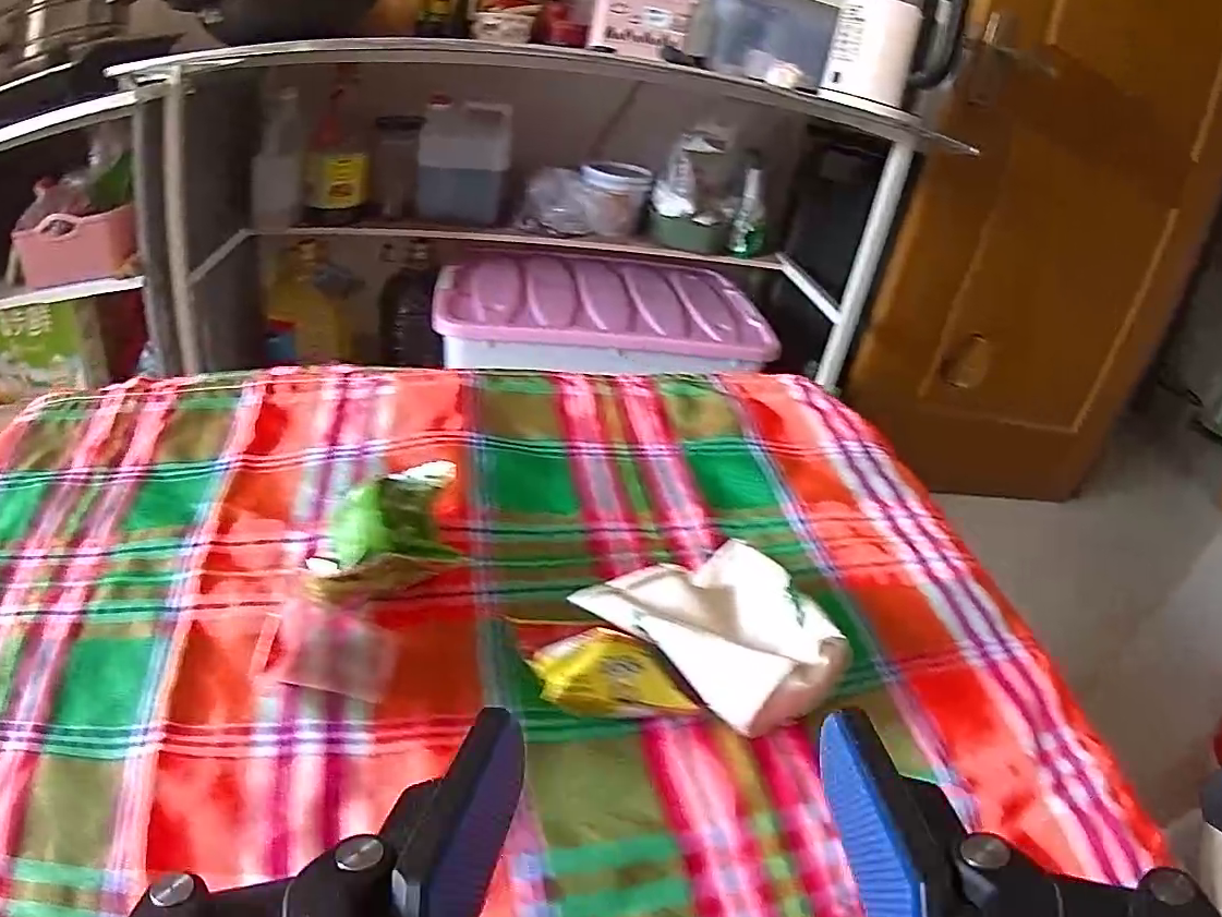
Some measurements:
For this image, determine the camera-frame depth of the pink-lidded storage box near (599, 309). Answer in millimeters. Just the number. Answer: 990
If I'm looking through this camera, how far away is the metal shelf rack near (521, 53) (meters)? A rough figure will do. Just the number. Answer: 0.60
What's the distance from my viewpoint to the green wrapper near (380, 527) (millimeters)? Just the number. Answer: 226
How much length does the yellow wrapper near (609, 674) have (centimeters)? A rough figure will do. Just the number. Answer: 5
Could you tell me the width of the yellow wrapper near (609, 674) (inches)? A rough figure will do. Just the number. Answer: 1
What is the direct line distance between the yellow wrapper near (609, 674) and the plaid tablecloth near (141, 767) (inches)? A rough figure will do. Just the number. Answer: 7
